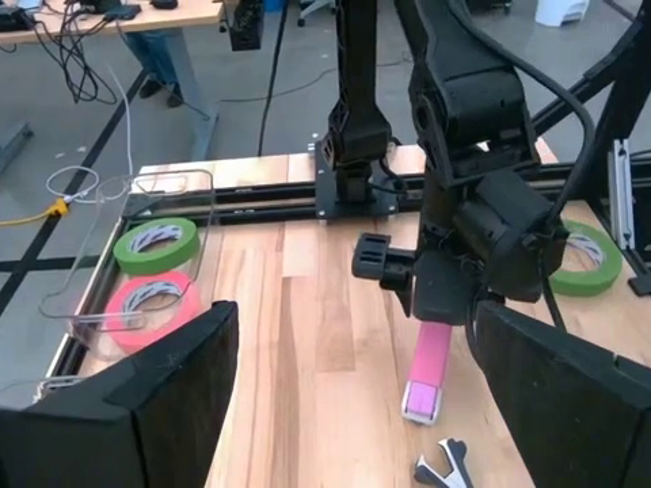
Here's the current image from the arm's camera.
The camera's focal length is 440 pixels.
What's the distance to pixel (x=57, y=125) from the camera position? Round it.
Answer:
Pixel (x=57, y=125) appears at a camera distance of 109 inches.
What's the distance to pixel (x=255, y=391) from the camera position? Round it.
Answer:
The depth at pixel (x=255, y=391) is 20 inches.
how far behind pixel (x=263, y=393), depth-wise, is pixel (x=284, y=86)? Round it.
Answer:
Pixel (x=284, y=86) is more remote from the camera than pixel (x=263, y=393) by 97 inches.
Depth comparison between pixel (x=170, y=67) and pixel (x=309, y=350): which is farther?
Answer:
Of the two, pixel (x=170, y=67) and pixel (x=309, y=350), the farther is pixel (x=170, y=67).
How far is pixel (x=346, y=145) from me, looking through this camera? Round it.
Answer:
The distance between the lens and pixel (x=346, y=145) is 24 inches.
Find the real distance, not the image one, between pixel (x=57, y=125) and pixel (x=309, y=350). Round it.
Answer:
distance from pixel (x=57, y=125) to pixel (x=309, y=350) is roughly 115 inches
